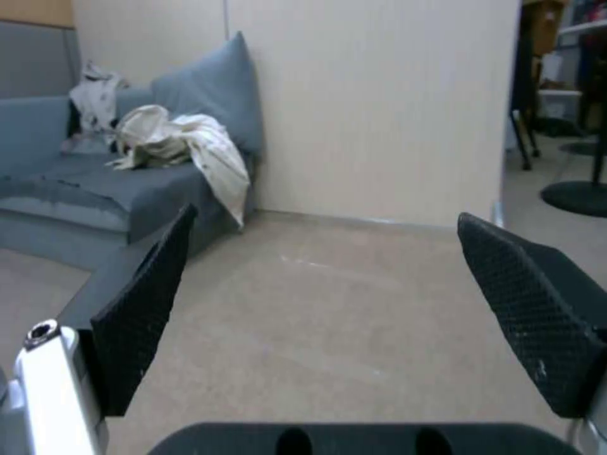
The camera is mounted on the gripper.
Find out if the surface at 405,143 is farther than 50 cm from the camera yep
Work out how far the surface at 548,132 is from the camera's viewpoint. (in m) 2.739
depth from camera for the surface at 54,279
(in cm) 122.3
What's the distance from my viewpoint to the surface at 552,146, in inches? 94.5
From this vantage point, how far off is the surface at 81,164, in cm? 145.4
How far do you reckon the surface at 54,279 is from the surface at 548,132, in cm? 364.8
